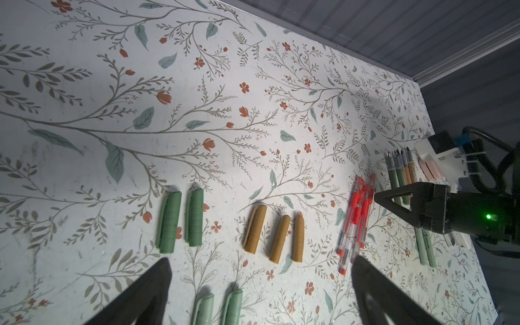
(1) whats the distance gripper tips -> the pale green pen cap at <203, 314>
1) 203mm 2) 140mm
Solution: 2
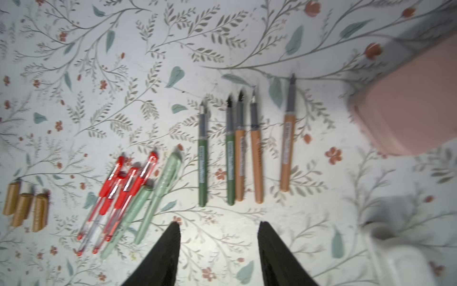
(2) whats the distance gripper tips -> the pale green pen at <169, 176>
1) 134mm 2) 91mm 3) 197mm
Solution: 1
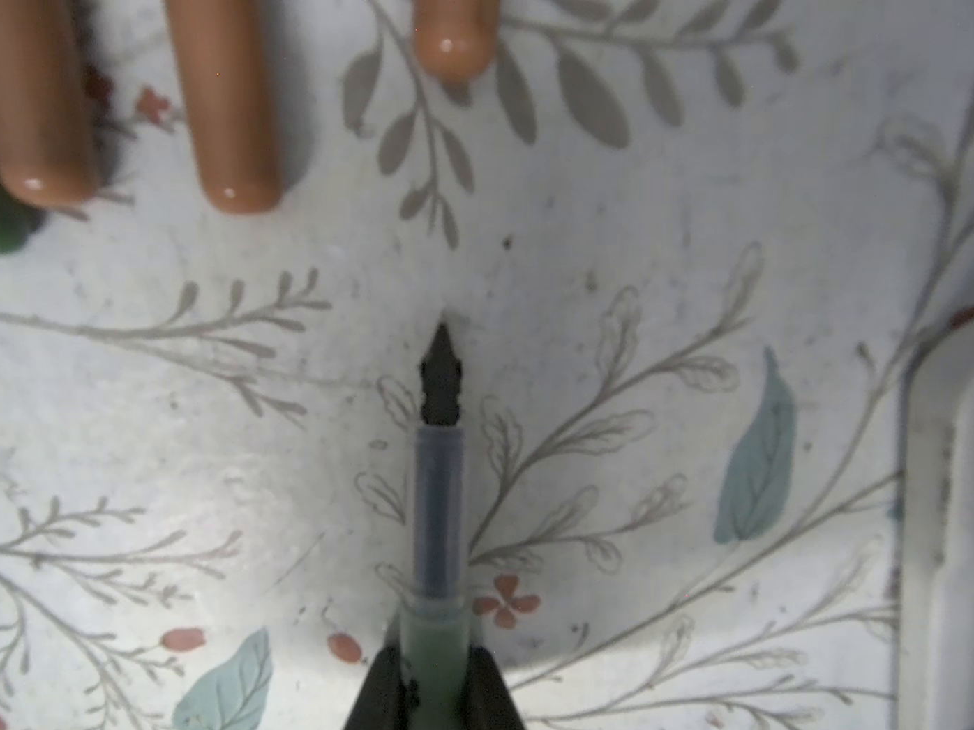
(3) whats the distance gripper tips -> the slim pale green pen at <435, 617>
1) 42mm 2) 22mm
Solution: 2
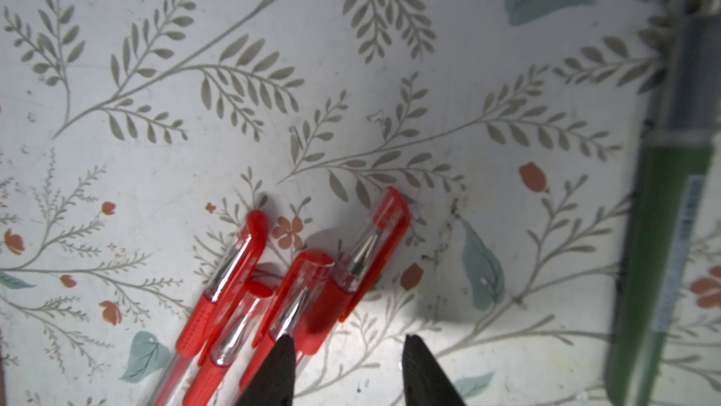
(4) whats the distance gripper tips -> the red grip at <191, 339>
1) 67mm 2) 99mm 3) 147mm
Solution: 1
